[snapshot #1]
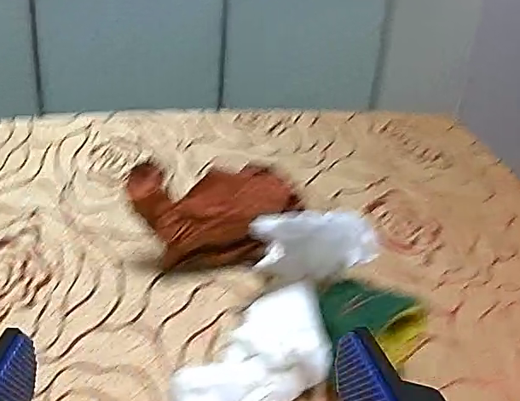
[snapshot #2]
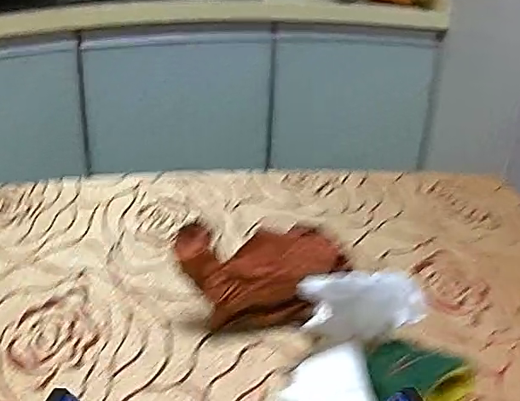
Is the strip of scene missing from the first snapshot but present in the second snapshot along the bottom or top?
top

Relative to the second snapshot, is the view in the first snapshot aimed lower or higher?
lower

